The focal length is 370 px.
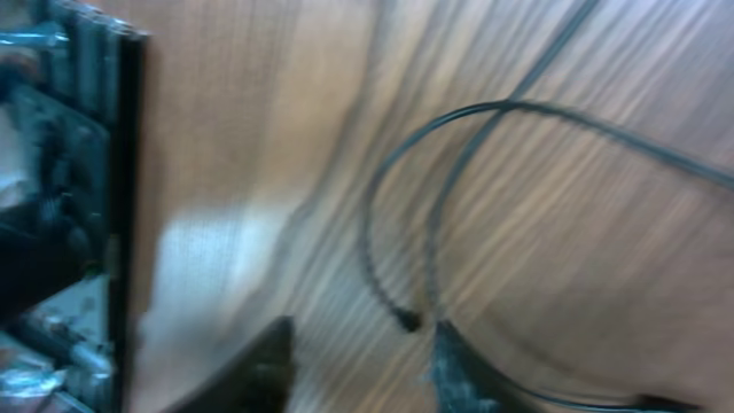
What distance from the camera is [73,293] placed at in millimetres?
249

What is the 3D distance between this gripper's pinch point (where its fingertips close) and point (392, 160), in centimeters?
11.3

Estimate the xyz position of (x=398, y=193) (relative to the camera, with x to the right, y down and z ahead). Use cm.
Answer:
(1.6, -0.7, 19.7)

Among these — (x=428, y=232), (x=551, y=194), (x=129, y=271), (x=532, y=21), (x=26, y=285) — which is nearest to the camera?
(x=532, y=21)

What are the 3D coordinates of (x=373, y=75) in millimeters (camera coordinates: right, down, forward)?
(3, -63, 178)

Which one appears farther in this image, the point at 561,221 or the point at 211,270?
the point at 211,270

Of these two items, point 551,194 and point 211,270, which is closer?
point 551,194

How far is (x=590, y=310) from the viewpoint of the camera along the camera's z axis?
187mm

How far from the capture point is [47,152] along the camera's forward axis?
222 mm

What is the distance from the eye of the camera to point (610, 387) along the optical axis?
7.86 inches

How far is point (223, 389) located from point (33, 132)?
0.25m

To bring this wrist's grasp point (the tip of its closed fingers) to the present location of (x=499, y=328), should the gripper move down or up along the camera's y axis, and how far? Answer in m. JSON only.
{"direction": "down", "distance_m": 0.034}

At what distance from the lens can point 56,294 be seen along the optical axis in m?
0.23

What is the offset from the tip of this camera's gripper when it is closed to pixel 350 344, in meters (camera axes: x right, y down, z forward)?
(-0.011, 0.058, 0.153)

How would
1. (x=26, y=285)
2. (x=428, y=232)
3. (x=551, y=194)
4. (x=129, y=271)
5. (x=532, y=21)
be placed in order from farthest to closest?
(x=129, y=271), (x=26, y=285), (x=428, y=232), (x=551, y=194), (x=532, y=21)

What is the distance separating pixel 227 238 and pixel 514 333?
0.611ft

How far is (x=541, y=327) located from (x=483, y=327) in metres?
0.03

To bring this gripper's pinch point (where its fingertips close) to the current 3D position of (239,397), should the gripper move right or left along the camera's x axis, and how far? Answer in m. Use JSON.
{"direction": "left", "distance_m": 0.020}

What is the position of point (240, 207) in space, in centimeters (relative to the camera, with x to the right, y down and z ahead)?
(-8.0, 0.0, 23.4)

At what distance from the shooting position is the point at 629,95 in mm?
149

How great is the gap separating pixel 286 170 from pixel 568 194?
0.15m

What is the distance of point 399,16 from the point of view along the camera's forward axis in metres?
0.17

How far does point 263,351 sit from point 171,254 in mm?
233

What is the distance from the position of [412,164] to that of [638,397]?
17.4cm

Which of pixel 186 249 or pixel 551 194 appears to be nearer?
pixel 551 194

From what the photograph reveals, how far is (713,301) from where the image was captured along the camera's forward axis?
167mm

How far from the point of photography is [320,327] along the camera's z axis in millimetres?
250
